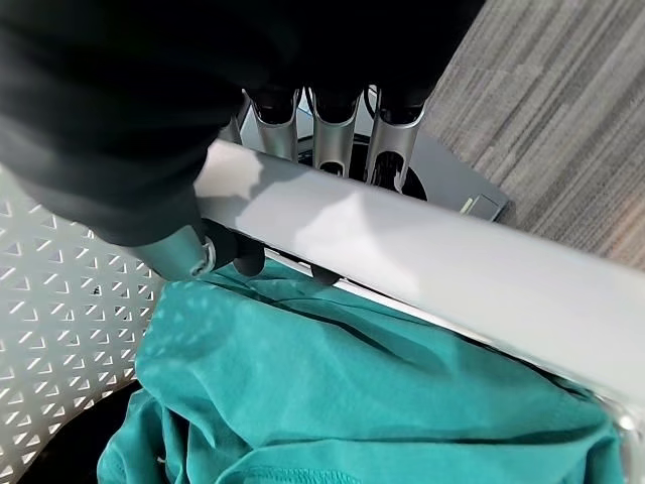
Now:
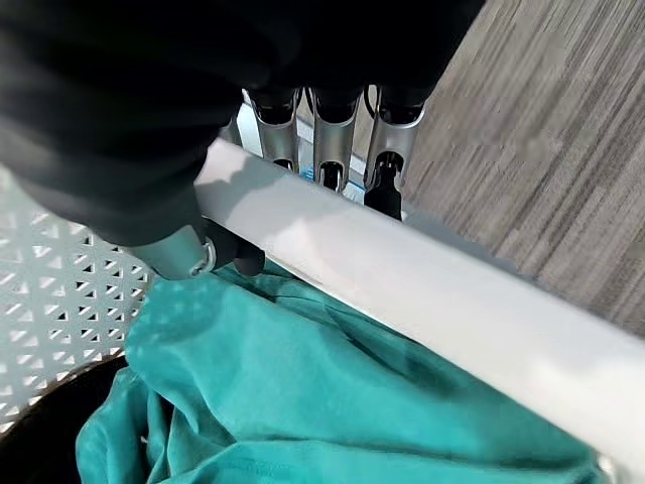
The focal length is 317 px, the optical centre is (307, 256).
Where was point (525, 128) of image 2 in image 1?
[521, 50]
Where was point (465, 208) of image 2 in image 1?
[460, 130]
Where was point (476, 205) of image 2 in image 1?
[470, 126]
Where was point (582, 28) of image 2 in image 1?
out of view
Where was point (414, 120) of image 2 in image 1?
on the gripper
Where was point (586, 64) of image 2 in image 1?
out of view
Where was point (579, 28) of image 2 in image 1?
out of view
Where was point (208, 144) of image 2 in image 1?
on the gripper
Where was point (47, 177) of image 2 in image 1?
on the gripper
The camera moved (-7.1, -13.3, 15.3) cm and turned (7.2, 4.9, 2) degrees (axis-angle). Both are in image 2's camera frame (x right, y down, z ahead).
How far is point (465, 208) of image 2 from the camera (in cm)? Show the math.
In image 1: (460, 130)
Lens distortion: small
Corrected for the turn = (460, 130) rotated by (-7.2, -4.9, -2) degrees = (419, 173)
Disparity in x = 419 - 465 = -46 px
Pixels from centre = 419 - 307 = 112 px
Depth = (focal length · move right - pixels from centre · move ahead) / disparity = (317 · (-7.1) - 112 · 15.3) / (-46) = (-2250.7 - 1713.6) / (-46) = -3964.3 / (-46) = 86.2 cm
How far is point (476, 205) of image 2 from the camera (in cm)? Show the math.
In image 1: (470, 126)
Lens distortion: small
Corrected for the turn = (470, 126) rotated by (-7.2, -4.9, -2) degrees = (428, 170)
Disparity in x = 428 - 476 = -48 px
Pixels from centre = 428 - 307 = 121 px
Depth = (focal length · move right - pixels from centre · move ahead) / disparity = (317 · (-7.1) - 121 · 15.3) / (-48) = (-2250.7 - 1851.3) / (-48) = -4102 / (-48) = 85.5 cm
